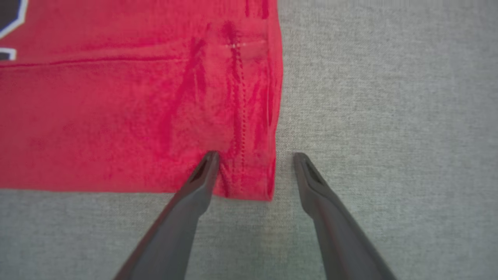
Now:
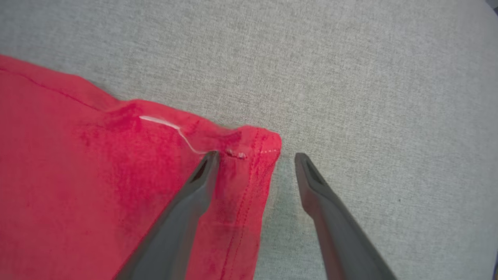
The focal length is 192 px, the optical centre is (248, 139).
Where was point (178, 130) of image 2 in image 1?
out of view
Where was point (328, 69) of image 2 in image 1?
out of view
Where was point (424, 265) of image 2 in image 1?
out of view
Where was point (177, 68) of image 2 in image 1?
out of view
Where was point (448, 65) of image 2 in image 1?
out of view
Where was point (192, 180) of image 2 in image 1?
on the gripper
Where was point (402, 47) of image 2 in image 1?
out of view
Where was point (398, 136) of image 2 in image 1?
out of view
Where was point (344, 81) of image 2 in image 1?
out of view
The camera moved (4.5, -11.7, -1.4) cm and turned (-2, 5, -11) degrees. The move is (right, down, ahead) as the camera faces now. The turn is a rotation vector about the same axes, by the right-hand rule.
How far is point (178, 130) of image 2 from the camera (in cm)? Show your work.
Same point in image 1: out of view, so can't triangulate
Depth ≈ 11.0 cm
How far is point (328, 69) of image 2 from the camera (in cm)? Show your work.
Same point in image 1: out of view, so can't triangulate
Depth ≈ 13.6 cm
